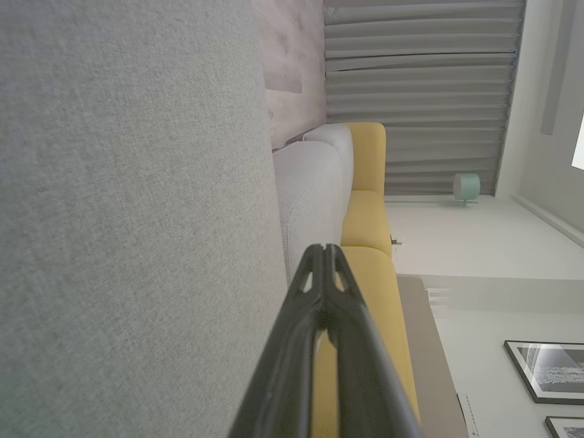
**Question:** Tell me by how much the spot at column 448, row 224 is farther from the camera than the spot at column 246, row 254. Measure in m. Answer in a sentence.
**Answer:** With the spot at column 246, row 254 set to zero depth, the spot at column 448, row 224 sits at 2.40m.

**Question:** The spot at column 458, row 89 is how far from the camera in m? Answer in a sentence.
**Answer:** Seen from the camera, the spot at column 458, row 89 lies at a depth of 3.09m.

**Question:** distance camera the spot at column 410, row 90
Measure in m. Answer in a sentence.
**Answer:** The camera is separated from the spot at column 410, row 90 by 3.21m.

